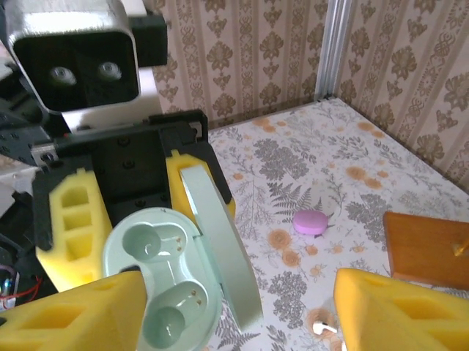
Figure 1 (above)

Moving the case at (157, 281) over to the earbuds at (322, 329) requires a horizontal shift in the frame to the right.
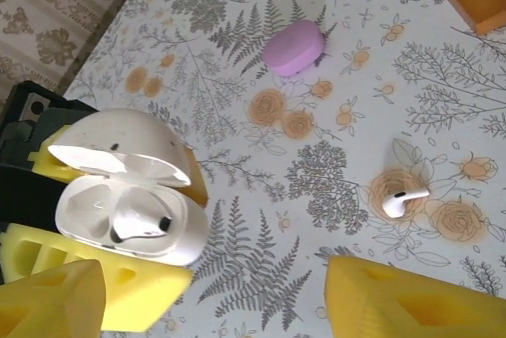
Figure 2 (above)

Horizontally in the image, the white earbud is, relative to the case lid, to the right.
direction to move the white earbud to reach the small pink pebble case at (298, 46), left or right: left
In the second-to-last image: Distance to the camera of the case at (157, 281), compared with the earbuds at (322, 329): closer.
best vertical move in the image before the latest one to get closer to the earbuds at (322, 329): down
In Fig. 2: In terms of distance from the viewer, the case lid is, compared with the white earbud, closer.
